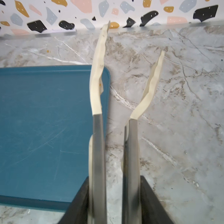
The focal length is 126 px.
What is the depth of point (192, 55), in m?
0.292
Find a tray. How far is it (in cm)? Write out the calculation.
Position in the image: (16, 126)
Opposite edges: (15, 67), (15, 206)
Apparent size = 206 − 67 = 139 px
Physical size ≈ 29.4 cm
Depth = focal length × physical size ÷ apparent size = 126 × 29.4 ÷ 139 = 26.7 cm
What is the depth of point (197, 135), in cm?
22.4
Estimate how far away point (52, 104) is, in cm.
27.5
